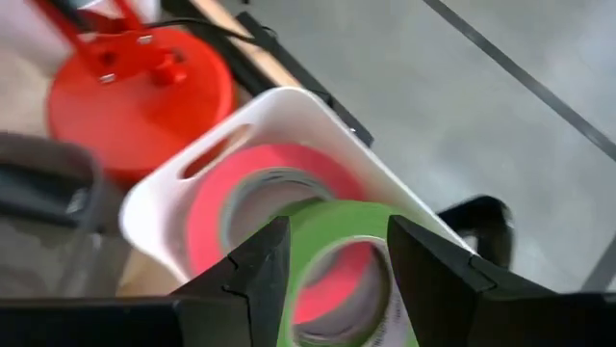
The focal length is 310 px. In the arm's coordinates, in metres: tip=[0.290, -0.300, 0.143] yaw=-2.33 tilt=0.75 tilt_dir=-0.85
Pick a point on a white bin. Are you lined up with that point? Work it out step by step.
White bin: pixel (279, 104)
Spot straight below the gripper: (324, 252)
Offset right in the image ≈ -0.028 m
Offset up in the image ≈ 0.104 m
Image right, in the arm's axes = (cos(yaw), sin(yaw)) = (cos(-2.33), sin(-2.33)) = (-0.688, -0.725)
Image up, in the arm's axes = (-sin(yaw), cos(yaw)) = (0.725, -0.688)
Move = offset right · image right + offset up · image up = -0.028 · (-0.688, -0.725) + 0.104 · (0.725, -0.688) = (0.095, -0.051) m
Target = tip + move = (0.290, -0.300) + (0.095, -0.051) = (0.385, -0.351) m
Length of the move = √(0.095² + (-0.051)²) = 0.108 m
Lined up (within 0.02 m)? 0.108 ≥ 0.02, so no
